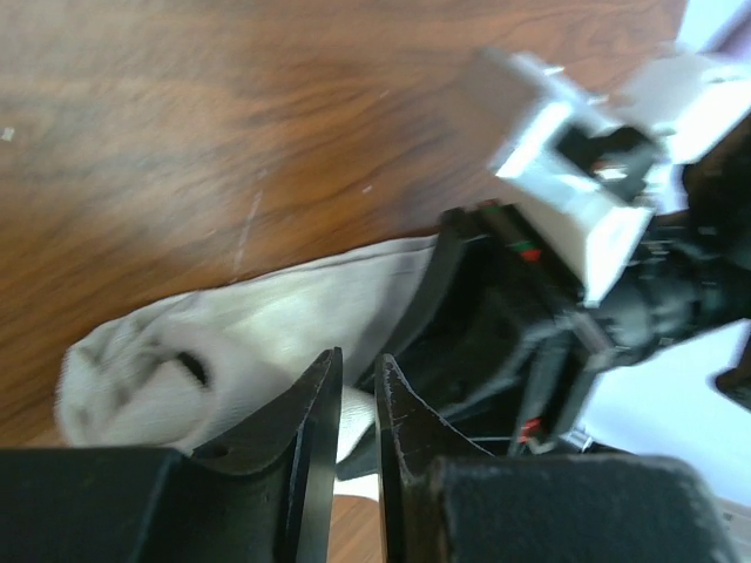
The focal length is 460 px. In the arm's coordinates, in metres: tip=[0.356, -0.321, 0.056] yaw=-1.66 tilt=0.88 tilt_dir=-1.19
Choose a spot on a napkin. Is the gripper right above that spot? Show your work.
Napkin: pixel (177, 370)
Where the gripper would land: (274, 311)
Error right in the picture ≈ -0.042 m
Error up in the picture ≈ 0.002 m
Picture right, in the arm's axes = (cos(yaw), sin(yaw)) = (cos(-1.66), sin(-1.66)) = (-0.089, -0.996)
Picture up, in the arm's axes = (-sin(yaw), cos(yaw)) = (0.996, -0.089)
Move = error right × picture right + error up × picture up = -0.042 × (-0.089, -0.996) + 0.002 × (0.996, -0.089) = (0.006, 0.042) m
New position = tip + move = (0.356, -0.321) + (0.006, 0.042) = (0.362, -0.279) m
Distance to move = √(0.006² + 0.042²) = 0.042 m
Lined up (within 0.02 m)? 0.042 ≥ 0.02, so no
